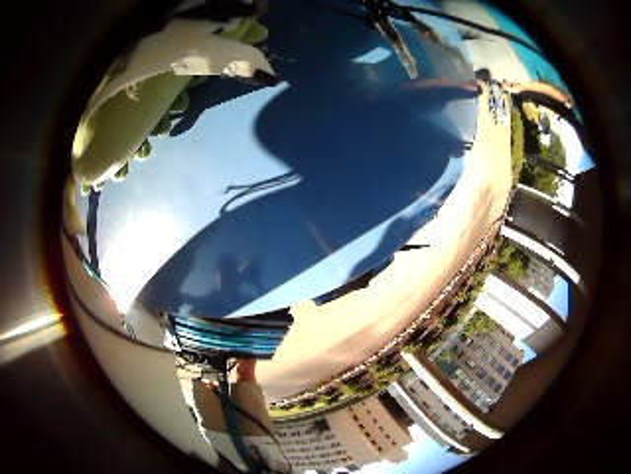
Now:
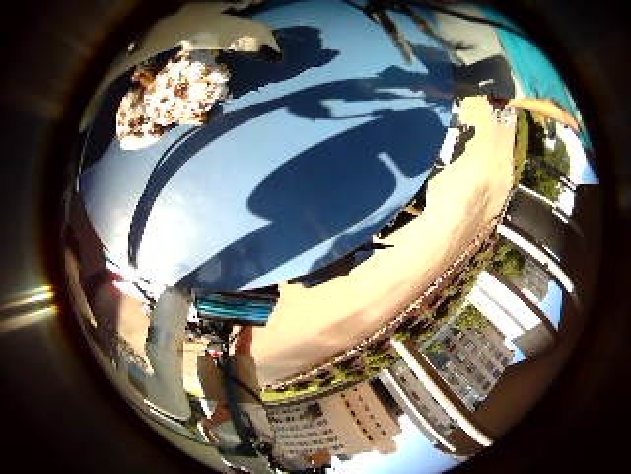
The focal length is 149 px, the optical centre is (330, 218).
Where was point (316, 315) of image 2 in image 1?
[324, 332]
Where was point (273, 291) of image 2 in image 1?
[281, 316]
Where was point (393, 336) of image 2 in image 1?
[403, 349]
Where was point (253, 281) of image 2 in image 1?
[253, 302]
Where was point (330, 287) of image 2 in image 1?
[341, 303]
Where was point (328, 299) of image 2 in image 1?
[337, 315]
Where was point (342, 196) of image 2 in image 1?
[402, 154]
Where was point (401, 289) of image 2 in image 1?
[411, 300]
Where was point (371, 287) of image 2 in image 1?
[382, 300]
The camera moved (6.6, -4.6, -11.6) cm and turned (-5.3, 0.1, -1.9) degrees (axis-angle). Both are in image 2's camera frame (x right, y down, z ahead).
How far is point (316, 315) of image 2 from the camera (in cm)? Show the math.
Same point in image 1: (324, 332)
Lens distortion: too large to triangulate
Depth by eye ≈ 182.4 cm
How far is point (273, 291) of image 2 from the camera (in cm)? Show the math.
Same point in image 1: (281, 316)
Lens distortion: too large to triangulate
Depth by eye ≈ 36.8 cm
